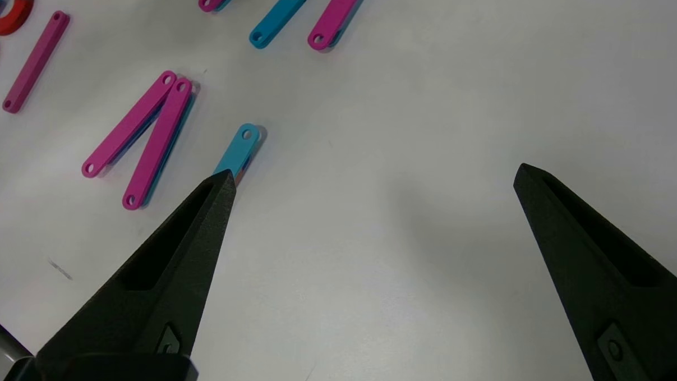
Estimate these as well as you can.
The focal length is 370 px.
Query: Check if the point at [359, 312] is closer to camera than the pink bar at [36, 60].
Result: Yes
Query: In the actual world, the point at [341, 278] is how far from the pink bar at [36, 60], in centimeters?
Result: 42.4 centimeters
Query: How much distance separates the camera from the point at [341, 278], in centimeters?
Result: 26.8 centimeters
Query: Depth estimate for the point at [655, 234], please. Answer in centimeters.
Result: 21.9 centimeters
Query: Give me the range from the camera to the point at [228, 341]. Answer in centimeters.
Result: 28.2 centimeters
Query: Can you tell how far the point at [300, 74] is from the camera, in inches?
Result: 12.5 inches
